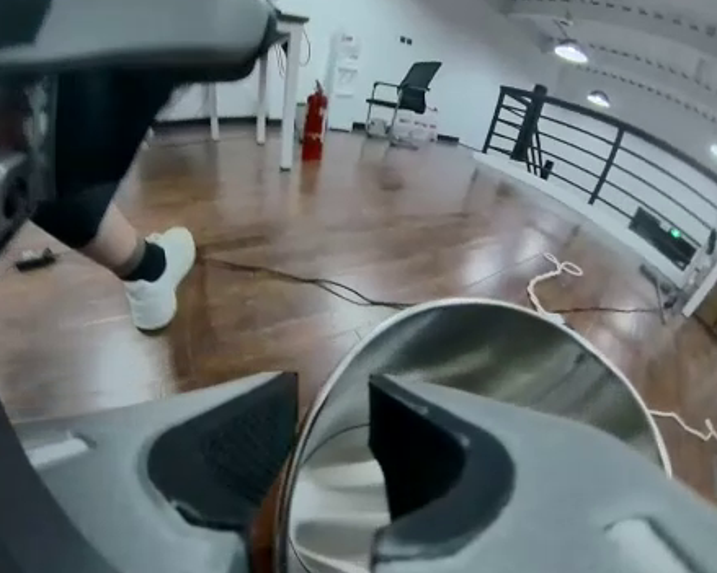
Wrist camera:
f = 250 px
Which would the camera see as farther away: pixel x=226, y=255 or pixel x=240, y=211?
pixel x=240, y=211
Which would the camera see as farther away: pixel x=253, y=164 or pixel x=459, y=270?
pixel x=253, y=164
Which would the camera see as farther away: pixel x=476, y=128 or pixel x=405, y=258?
pixel x=476, y=128
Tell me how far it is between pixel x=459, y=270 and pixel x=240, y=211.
75.3 cm
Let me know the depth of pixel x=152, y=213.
66.0 cm
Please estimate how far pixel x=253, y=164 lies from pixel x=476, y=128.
457.1 cm
